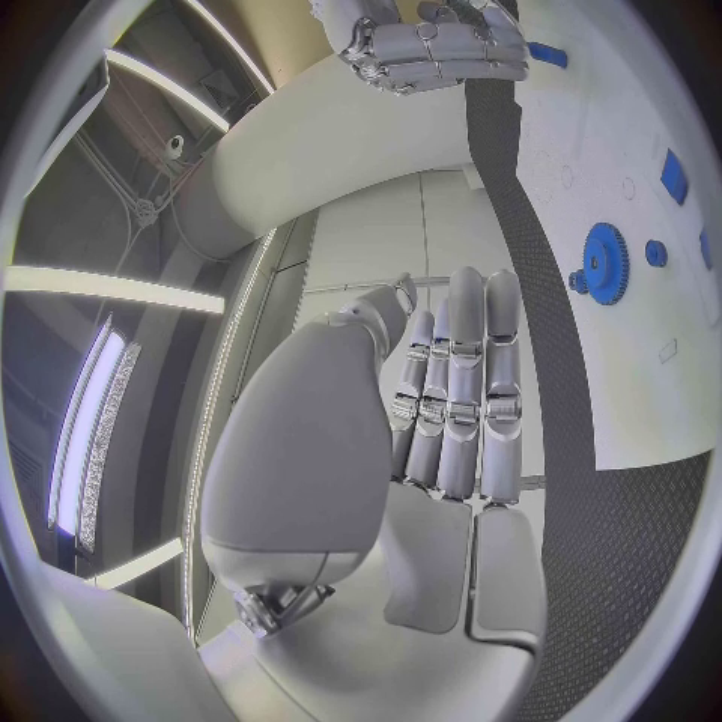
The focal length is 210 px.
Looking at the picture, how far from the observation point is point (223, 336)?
145.9 centimetres

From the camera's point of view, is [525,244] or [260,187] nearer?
[525,244]

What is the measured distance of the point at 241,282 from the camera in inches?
63.14

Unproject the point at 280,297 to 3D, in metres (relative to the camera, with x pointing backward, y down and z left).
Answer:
(-1.934, -0.533, 0.863)

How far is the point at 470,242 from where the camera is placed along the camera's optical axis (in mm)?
1064

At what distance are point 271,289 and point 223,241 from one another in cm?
65.8

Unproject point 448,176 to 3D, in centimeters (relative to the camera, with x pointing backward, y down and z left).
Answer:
(-125.1, -115.1, -64.9)

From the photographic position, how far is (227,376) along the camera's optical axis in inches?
63.31

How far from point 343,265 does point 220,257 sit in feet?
4.84

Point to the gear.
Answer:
(605, 263)

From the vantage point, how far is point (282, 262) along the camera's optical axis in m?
2.12

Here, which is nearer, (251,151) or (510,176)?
(510,176)

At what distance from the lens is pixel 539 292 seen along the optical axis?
0.26 metres

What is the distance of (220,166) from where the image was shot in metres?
0.93

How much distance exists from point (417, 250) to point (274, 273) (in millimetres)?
1679

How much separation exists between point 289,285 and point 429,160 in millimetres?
1538

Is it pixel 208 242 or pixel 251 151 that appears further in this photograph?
pixel 208 242

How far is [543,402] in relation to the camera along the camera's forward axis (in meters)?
0.26
